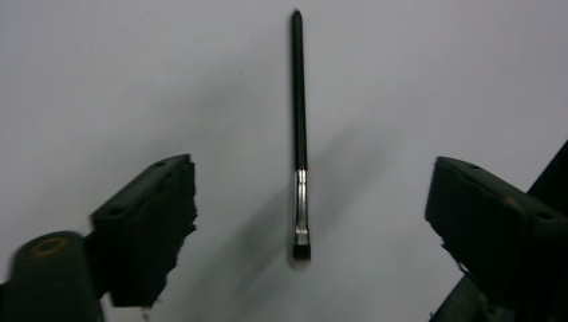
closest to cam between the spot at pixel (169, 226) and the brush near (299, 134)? the spot at pixel (169, 226)
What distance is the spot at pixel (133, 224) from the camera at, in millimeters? around 65 mm
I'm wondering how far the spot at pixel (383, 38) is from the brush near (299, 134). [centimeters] around 9.0 cm
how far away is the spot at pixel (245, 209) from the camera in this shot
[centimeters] around 16.7 cm
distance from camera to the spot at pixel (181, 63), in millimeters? around 179 mm
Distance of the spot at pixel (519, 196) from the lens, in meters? around 0.067 m
